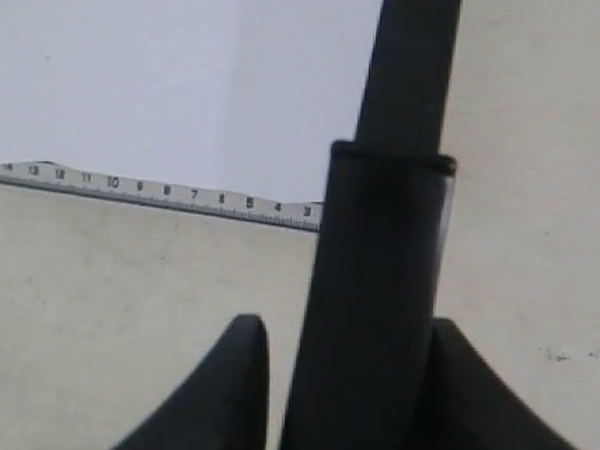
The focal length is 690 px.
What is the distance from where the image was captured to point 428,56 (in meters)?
0.123

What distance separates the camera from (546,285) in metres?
0.257

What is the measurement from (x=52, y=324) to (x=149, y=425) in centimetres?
23.5

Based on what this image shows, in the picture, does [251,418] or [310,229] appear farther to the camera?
[310,229]

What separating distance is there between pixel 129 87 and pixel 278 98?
0.176 ft

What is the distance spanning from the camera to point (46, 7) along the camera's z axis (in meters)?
0.247

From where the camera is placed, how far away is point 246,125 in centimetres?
23.6

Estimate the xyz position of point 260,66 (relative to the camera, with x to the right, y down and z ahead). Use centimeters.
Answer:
(-1.4, -5.4, 23.3)

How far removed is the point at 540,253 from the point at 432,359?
6.70 inches

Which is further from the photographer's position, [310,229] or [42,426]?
[42,426]

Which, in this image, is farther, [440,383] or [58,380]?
[58,380]

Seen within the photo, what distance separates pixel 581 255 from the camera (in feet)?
0.829

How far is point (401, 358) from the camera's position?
0.108m

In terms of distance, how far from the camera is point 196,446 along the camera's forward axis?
80 mm

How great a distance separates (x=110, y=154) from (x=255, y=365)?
16.5 centimetres

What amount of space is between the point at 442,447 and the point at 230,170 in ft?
0.521

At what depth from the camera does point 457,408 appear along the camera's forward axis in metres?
0.089

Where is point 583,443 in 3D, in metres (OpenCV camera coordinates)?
(0.105, 0.081, 0.261)

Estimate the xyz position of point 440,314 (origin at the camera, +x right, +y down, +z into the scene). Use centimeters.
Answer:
(5.4, 3.4, 26.7)

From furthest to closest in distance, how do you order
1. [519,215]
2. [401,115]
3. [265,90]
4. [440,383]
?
[519,215], [265,90], [401,115], [440,383]

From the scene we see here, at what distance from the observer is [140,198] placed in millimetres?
248

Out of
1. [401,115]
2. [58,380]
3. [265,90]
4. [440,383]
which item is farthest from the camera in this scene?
[58,380]

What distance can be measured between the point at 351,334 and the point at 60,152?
0.176 meters
